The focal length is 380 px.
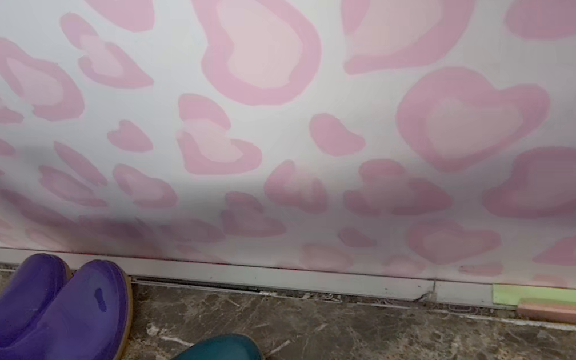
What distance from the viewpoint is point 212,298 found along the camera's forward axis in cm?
41.0

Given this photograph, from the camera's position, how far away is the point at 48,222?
0.459m

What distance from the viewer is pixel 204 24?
0.209 metres

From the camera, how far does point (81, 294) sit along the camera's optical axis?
40.0 centimetres

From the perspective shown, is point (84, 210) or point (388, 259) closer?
point (388, 259)

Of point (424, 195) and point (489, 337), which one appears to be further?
point (489, 337)

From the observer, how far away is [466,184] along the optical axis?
25.8cm

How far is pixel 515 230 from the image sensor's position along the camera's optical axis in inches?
11.29

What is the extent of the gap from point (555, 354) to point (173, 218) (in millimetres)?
362

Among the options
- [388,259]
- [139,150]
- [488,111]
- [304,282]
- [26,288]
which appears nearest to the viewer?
[488,111]

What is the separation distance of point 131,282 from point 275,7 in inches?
14.68

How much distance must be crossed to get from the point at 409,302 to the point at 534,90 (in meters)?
0.218

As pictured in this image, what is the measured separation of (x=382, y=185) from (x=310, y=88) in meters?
0.092

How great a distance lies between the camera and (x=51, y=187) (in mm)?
386

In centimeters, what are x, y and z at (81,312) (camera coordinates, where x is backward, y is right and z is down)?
(-38.8, -21.5, 13.0)

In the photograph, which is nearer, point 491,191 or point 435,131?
point 435,131

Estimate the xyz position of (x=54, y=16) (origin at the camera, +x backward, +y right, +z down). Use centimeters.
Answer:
(-22.6, -12.7, -8.0)

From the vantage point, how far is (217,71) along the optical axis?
0.231 metres

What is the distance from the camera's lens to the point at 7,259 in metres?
0.539

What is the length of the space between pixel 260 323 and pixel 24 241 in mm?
373

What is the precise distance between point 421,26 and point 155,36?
137 mm

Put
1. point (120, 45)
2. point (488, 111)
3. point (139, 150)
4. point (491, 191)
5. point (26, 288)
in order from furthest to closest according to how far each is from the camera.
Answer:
point (26, 288), point (139, 150), point (491, 191), point (120, 45), point (488, 111)

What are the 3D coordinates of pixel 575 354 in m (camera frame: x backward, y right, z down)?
(-0.293, 0.236, 0.133)
